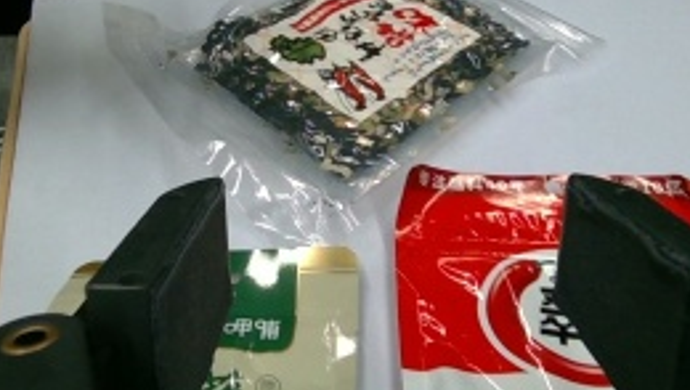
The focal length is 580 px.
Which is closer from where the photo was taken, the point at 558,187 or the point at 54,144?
the point at 558,187

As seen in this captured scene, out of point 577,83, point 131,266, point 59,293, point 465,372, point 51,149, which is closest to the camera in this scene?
point 131,266

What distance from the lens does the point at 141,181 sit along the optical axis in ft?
0.977

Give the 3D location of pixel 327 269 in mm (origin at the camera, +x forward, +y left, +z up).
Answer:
(257, 8, -33)

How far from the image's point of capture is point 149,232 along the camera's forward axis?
0.081m

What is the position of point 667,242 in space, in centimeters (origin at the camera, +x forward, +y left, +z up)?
(7.5, -4.2, -0.6)

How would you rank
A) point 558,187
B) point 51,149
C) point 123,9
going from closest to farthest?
point 558,187 → point 51,149 → point 123,9

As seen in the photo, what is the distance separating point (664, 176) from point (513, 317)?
11.2cm

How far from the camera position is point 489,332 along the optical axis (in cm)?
24.0

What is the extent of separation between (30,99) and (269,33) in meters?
0.148

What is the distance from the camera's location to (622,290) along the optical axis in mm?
81

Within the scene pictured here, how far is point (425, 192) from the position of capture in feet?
0.918

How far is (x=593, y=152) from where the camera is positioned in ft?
1.054

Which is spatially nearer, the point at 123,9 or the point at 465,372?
the point at 465,372

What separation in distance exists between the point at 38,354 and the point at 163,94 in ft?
0.972

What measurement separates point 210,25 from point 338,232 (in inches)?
7.68

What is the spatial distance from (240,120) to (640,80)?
25.3 centimetres

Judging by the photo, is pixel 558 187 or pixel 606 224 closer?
pixel 606 224

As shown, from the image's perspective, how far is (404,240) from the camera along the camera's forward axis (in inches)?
10.52

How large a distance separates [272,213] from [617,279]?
21.4 cm

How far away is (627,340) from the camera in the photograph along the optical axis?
0.264 ft

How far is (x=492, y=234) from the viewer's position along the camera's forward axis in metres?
0.270

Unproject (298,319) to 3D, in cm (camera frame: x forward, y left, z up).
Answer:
(24.5, 2.0, -5.2)
